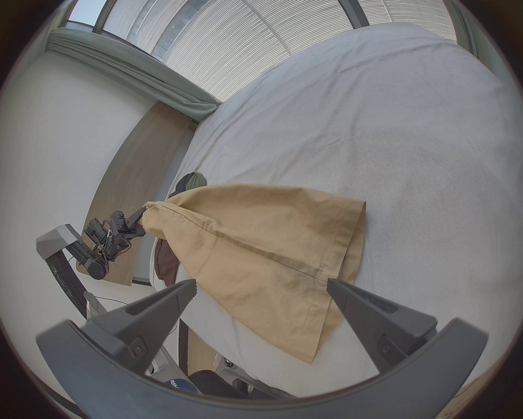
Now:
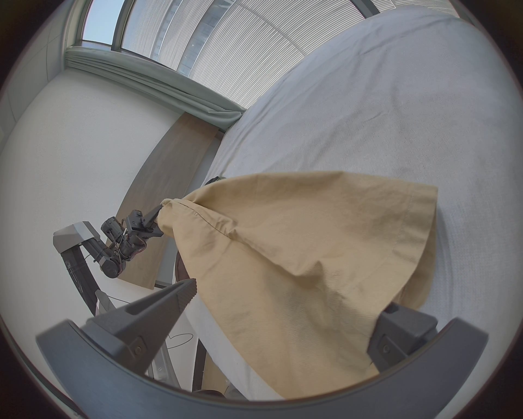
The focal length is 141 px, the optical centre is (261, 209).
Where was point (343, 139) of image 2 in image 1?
[307, 157]
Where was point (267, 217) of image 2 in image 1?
[246, 219]
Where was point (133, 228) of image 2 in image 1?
[119, 231]
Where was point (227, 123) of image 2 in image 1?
[202, 115]
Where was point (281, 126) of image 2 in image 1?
[256, 133]
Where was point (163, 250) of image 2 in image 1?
[137, 245]
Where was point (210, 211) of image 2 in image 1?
[195, 214]
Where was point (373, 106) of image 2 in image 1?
[335, 131]
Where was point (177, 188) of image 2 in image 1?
[149, 181]
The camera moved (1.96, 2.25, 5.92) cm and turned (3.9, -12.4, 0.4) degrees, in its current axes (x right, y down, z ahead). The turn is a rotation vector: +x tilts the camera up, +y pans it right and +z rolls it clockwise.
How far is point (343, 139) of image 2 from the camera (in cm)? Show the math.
In image 1: (307, 157)
Lens distortion: too large to triangulate
Depth: about 18.7 cm
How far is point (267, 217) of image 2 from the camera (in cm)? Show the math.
In image 1: (246, 219)
Lens distortion: small
With the camera's turn undone = (246, 219) rotated by (-3.9, 12.4, -0.4) degrees = (277, 229)
Disparity in y = 229 - 217 = 12 px
Pixels from centre = 229 - 209 = 20 px
Depth = (focal length * move down - pixels from centre * move ahead) / disparity = (141 * 2.25 - 20 * 5.92) / 12 = (317.25 - 118.4) / 12 = 198.85 / 12 = 16.6 cm
